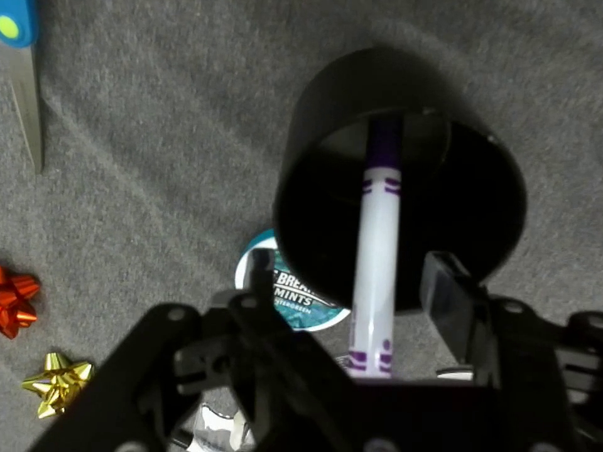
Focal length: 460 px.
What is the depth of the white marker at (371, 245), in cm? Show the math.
True size ≈ 1.5 cm
Opposite edges: (357, 245), (397, 247)
Size in pixels = √((397 - 357)² + (247 - 245)²) = 40 px
Distance = focal length × true size / size in pixels = 460 × 1.5 / 40 = 17.2 cm
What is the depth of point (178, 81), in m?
0.244
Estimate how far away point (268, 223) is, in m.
0.286
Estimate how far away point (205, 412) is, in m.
0.394
